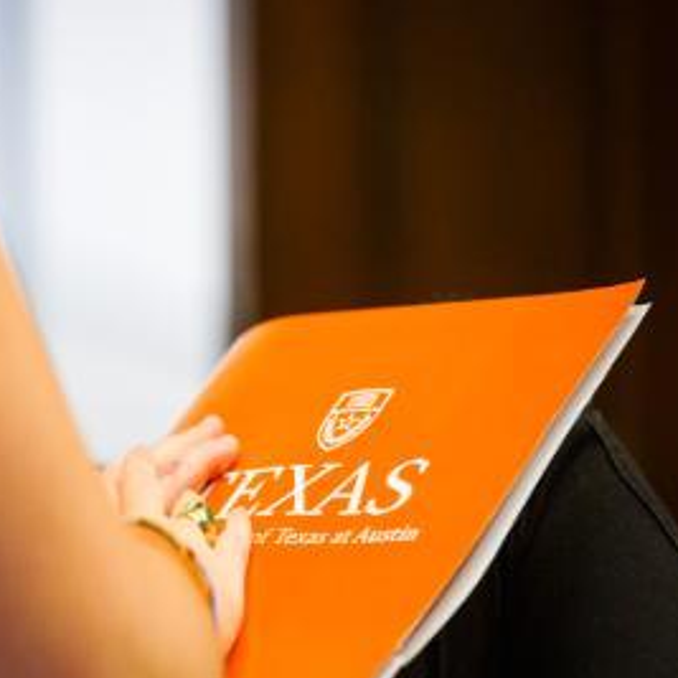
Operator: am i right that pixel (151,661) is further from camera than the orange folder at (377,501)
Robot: Nope
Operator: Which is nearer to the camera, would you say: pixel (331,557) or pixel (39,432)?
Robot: Pixel (39,432)
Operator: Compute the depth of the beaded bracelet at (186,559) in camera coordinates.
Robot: 107.5 cm
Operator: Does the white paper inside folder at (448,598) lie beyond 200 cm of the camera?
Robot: Nope
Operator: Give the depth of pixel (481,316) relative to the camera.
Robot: 135.9 cm
